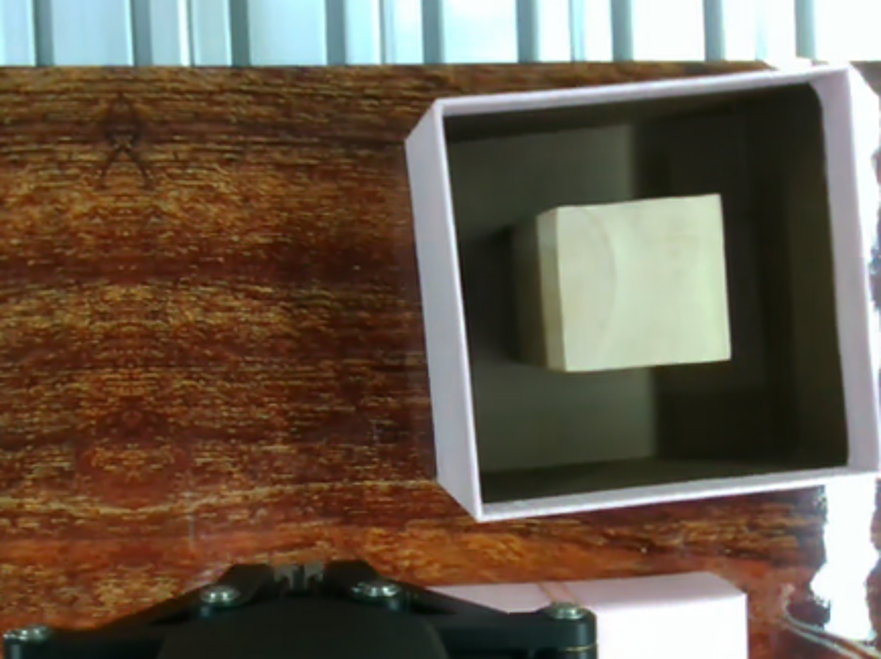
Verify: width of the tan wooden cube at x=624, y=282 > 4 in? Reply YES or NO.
NO
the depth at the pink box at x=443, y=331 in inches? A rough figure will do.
14
